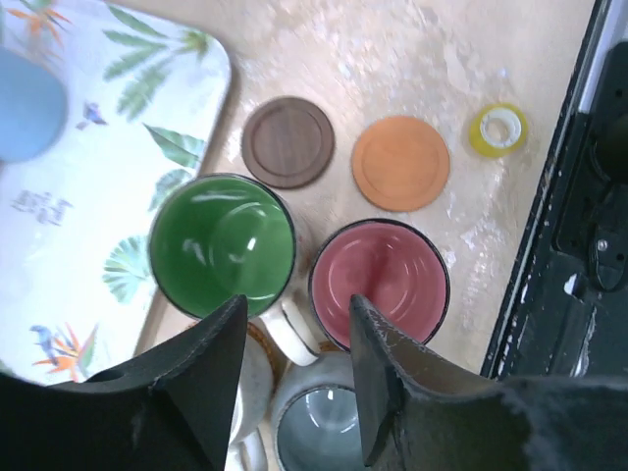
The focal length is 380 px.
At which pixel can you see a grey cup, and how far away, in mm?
[319,424], 335 mm

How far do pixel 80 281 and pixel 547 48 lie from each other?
50.3cm

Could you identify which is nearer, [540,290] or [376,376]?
[376,376]

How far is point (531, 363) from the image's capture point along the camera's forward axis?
0.338 meters

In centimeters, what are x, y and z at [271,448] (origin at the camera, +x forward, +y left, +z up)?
(35.7, 4.5, -19.8)

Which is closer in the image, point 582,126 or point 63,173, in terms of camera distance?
point 582,126

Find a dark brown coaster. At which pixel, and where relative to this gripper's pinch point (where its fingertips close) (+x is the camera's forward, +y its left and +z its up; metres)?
(287, 141), offset (0.217, 0.021, 0.118)

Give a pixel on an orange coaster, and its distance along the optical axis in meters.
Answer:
(400, 163), 0.358 meters

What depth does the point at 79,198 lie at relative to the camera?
0.377 meters

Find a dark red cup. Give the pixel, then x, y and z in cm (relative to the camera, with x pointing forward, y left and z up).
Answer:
(380,280), at (34.4, -5.5, -3.7)

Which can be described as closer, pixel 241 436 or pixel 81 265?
pixel 241 436

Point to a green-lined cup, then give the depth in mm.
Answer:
[222, 240], 354 mm

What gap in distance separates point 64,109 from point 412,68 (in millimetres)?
349

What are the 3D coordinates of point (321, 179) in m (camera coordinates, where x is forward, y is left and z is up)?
(0.367, -0.002, 0.057)

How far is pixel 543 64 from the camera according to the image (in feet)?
1.171

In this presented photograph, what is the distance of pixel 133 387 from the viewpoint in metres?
0.062

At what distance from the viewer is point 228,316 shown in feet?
0.381

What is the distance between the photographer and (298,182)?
36.2cm

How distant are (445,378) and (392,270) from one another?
0.275m

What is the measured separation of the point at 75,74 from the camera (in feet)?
1.272

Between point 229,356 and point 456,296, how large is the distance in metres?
0.283

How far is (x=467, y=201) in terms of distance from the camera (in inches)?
13.98

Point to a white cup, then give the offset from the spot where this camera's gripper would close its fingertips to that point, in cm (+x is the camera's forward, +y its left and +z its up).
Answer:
(247,388), offset (12.6, 4.3, -8.3)
